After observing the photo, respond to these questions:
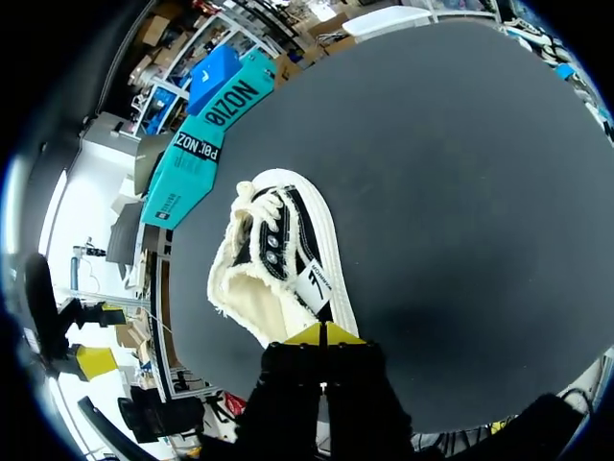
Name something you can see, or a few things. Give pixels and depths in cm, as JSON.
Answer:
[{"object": "teal shoebox", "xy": [180, 177], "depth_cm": 37.7}]

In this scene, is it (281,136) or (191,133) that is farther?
(191,133)

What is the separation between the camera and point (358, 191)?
223 mm

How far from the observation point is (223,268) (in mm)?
176

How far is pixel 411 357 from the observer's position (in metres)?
0.15

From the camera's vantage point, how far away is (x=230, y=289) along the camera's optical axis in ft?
0.55

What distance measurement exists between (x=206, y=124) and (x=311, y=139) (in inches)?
16.14

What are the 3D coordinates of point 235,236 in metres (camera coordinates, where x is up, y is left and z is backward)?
(0.008, 0.084, -0.190)

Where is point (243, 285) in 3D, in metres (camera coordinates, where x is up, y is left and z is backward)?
(-0.038, 0.071, -0.176)

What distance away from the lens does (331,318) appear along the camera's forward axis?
6.88 inches

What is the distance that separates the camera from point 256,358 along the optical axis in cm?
26.1

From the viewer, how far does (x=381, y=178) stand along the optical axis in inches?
8.26

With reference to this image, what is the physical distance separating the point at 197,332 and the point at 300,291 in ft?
1.28

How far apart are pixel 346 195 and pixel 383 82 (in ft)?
0.70

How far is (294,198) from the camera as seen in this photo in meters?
0.21

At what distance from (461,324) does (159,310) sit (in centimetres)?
138.4

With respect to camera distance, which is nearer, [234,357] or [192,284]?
[234,357]

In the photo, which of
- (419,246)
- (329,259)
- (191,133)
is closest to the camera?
(419,246)
